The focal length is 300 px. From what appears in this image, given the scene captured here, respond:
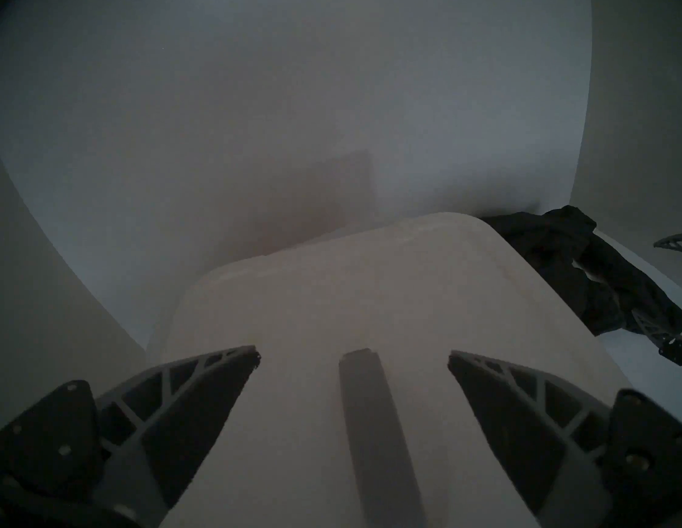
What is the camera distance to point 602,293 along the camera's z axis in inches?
15.85

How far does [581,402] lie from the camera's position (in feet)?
0.200

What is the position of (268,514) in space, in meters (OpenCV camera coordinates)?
(-0.038, 0.128, 0.134)

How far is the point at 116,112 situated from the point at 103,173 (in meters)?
0.082

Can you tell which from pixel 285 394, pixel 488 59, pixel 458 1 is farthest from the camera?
pixel 488 59

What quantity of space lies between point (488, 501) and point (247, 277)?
0.246 metres

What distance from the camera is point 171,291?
0.473 metres

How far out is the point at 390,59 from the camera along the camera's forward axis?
1.221 feet

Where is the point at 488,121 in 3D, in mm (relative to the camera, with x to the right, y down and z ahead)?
(245, -240, 463)

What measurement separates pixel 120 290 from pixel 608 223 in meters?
0.937

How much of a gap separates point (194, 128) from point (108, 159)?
0.390ft

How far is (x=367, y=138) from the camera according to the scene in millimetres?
427

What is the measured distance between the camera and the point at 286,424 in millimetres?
168

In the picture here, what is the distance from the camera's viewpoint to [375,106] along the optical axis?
40.4cm

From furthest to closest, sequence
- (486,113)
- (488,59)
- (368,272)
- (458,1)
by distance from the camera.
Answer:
(486,113)
(488,59)
(458,1)
(368,272)

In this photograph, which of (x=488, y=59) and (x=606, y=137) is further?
(x=606, y=137)

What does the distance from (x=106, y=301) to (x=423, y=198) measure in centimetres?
56.2

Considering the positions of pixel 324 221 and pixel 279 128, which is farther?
pixel 324 221

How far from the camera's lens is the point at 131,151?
344mm

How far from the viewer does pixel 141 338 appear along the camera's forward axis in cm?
50.1

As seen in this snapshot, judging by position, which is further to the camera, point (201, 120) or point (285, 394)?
point (201, 120)

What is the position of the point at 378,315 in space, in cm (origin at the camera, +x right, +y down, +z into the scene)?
(2.8, 3.8, 21.8)

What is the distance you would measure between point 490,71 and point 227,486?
581 millimetres
